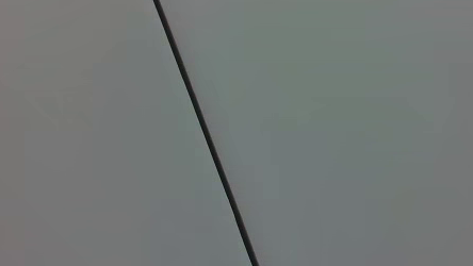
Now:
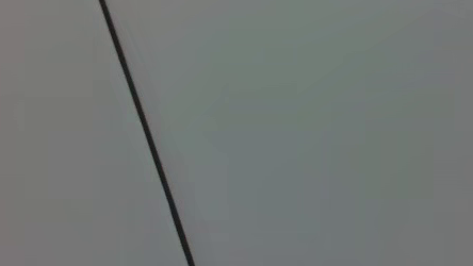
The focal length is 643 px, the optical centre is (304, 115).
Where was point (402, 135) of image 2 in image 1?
[465, 140]
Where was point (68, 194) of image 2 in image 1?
[137, 205]
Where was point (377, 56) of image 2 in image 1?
[437, 61]
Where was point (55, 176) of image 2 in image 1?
[125, 187]
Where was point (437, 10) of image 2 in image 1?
out of view
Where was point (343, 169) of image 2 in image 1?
[407, 175]
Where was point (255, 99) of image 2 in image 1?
[315, 107]
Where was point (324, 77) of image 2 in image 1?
[384, 83]
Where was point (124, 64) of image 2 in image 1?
[186, 76]
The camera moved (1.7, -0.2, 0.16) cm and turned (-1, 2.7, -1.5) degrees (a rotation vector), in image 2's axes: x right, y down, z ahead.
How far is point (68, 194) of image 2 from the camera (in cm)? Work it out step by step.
In image 1: (137, 205)
Lens distortion: small
With the camera's turn undone = (137, 205) rotated by (1, -2.7, 1.5) degrees = (102, 190)
Shift in x = 102 - 68 = 34 px
Pixels from centre = 102 - 304 = -202 px
Depth = (focal length * move right - pixels from centre * move ahead) / shift = (643 * 1.7 - (-202) * 0.16) / 34 = (1093.1 - (-32.32)) / 34 = 1125.42 / 34 = 33.1 cm
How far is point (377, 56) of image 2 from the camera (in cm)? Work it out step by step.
In image 1: (437, 61)
Lens distortion: small
With the camera's turn undone = (437, 61) rotated by (1, -2.7, 1.5) degrees = (407, 53)
Shift in x = 407 - 377 = 30 px
Pixels from centre = 407 - 304 = 103 px
Depth = (focal length * move right - pixels from centre * move ahead) / shift = (643 * 1.7 - 103 * 0.16) / 30 = (1093.1 - 16.48) / 30 = 1076.62 / 30 = 35.9 cm
